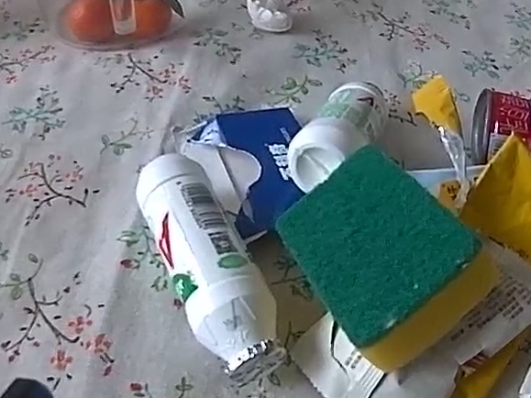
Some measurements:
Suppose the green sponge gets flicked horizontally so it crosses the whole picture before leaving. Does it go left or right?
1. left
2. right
1
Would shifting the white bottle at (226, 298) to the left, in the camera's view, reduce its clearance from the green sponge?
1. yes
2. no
2
